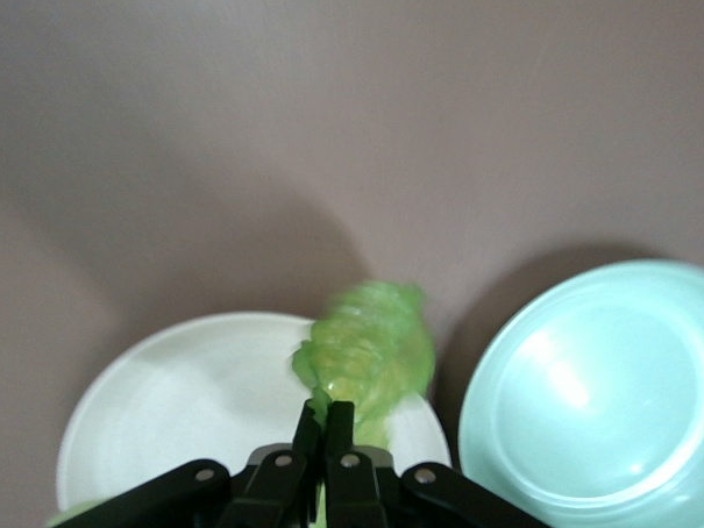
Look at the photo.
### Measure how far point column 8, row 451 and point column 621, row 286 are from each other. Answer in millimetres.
Close to 387 mm.

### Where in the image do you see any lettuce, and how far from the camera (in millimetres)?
column 370, row 350, 200 mm

